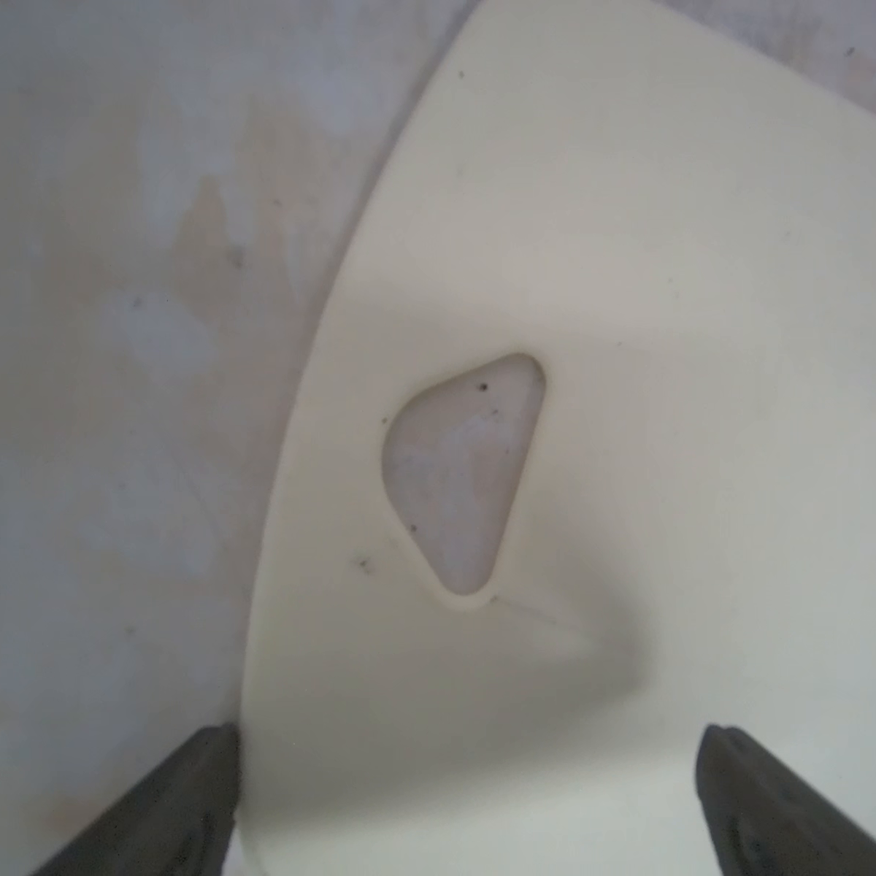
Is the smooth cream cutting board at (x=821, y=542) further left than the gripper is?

no

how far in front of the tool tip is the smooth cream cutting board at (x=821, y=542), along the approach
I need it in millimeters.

27

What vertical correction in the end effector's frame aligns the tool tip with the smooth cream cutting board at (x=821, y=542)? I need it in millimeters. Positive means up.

21

